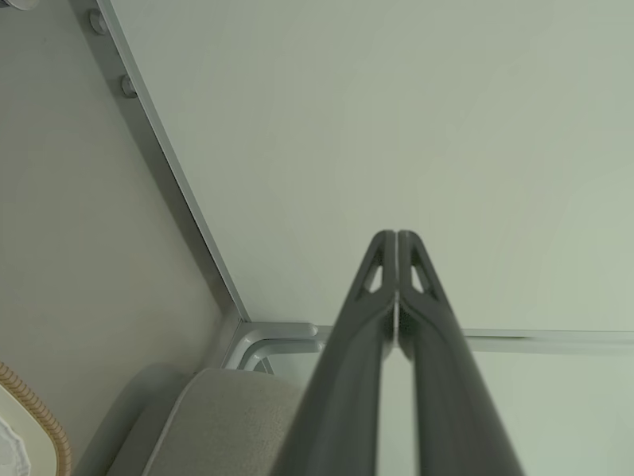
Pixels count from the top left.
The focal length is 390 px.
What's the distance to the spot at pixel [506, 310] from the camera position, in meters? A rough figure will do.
0.74 m

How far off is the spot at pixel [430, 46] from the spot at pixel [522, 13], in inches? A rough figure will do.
5 in

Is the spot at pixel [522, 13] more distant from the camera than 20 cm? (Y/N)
Y

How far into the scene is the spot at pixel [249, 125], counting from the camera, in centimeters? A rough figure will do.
62 cm

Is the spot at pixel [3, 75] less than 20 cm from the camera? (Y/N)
N

